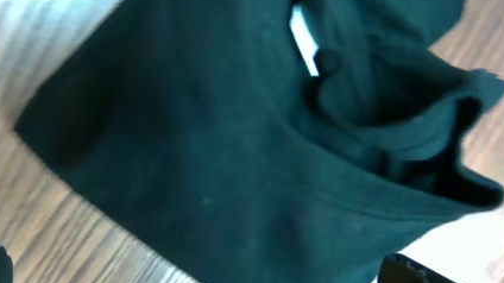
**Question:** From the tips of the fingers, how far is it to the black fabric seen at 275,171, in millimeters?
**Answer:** 64

